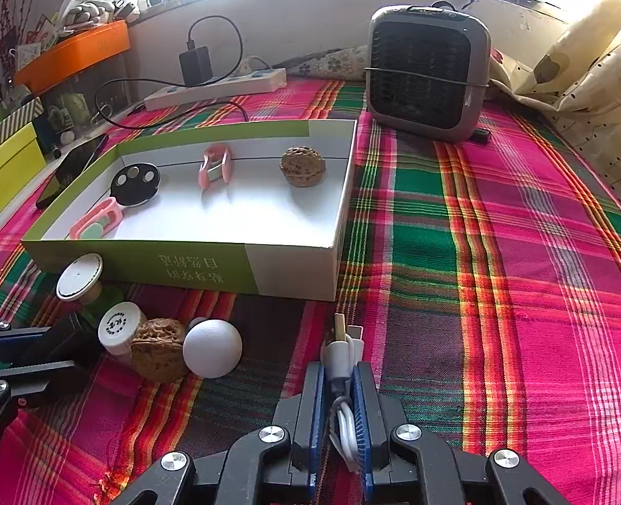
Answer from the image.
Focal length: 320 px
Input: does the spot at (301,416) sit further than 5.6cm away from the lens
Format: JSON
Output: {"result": true}
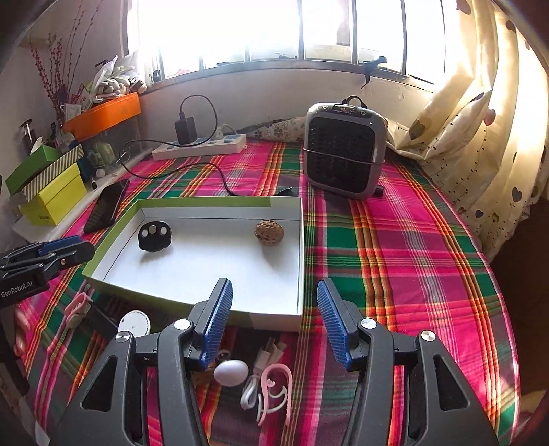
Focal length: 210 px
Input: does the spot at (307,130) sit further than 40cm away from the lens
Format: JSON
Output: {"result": false}
